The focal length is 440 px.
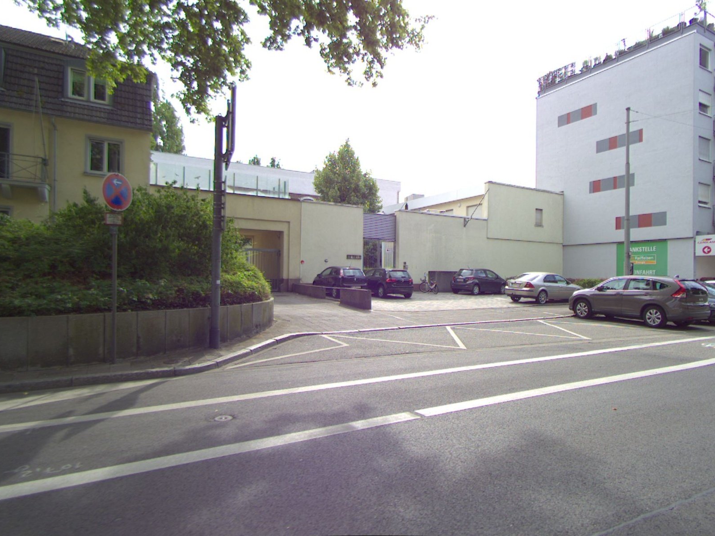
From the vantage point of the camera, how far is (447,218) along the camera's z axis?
29.3 metres

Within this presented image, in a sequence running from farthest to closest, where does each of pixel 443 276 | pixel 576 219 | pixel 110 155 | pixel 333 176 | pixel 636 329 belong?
pixel 333 176 > pixel 576 219 > pixel 443 276 > pixel 110 155 > pixel 636 329

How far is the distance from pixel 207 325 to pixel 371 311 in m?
7.07

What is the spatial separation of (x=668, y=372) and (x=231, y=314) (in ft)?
27.2

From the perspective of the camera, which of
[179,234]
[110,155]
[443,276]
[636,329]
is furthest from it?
[443,276]

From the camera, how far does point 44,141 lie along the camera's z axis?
62.2 feet

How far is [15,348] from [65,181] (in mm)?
15115

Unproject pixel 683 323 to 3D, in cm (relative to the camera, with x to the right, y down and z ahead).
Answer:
(1054, 173, 1376)

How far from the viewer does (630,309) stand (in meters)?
14.4

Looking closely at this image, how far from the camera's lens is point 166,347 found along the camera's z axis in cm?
832

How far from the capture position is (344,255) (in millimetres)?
25953

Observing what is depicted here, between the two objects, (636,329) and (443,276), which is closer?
(636,329)

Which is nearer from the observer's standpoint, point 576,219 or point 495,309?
point 495,309

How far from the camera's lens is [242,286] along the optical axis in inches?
417

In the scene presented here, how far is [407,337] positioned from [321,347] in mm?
2372

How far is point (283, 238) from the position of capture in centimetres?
2432

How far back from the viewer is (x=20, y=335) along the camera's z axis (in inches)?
271

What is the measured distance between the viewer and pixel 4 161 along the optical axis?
18.4 meters

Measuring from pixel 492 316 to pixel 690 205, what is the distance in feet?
67.3

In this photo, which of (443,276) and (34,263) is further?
(443,276)

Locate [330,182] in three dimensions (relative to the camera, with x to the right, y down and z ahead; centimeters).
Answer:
(-227, -703, 3806)

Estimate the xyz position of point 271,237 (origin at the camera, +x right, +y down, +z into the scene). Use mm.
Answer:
(-5006, -1730, 26037)

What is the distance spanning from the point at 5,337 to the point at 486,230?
1115 inches
